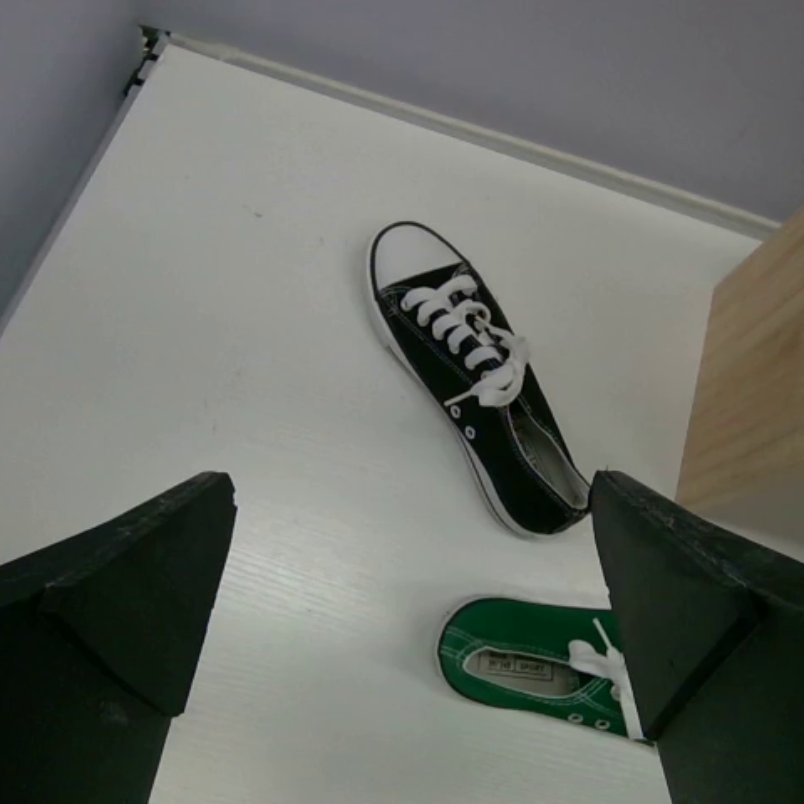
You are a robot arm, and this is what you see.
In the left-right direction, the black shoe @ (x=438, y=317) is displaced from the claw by 0.3 inches right.
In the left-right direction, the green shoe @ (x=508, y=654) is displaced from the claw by 1.8 inches right.
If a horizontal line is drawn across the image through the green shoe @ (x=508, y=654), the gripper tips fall above it.
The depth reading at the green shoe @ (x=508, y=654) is 14.6 inches.
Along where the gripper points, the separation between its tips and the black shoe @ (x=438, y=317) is 9.5 inches.
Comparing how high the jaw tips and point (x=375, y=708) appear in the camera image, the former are higher.
